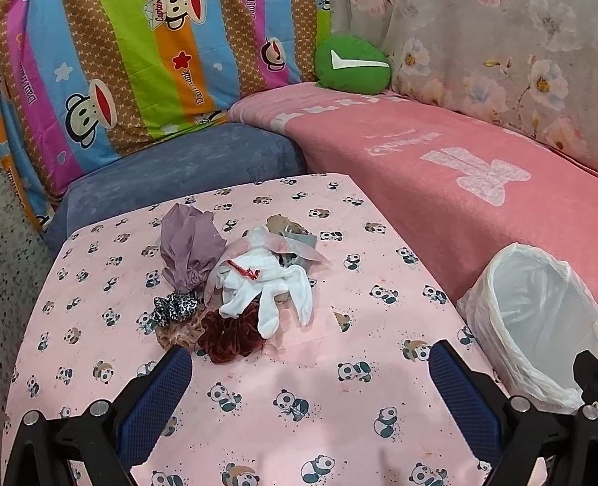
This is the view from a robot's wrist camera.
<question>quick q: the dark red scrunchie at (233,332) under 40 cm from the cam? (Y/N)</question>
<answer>Y</answer>
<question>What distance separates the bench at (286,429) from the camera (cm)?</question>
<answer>23.4 cm</answer>
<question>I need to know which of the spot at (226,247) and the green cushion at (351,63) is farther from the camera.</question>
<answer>The green cushion at (351,63)</answer>
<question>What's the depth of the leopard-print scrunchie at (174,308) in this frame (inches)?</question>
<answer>12.2 in</answer>
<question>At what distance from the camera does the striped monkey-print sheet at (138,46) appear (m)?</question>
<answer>0.667 m</answer>
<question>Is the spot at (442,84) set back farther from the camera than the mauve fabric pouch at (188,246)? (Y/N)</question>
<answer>Y</answer>
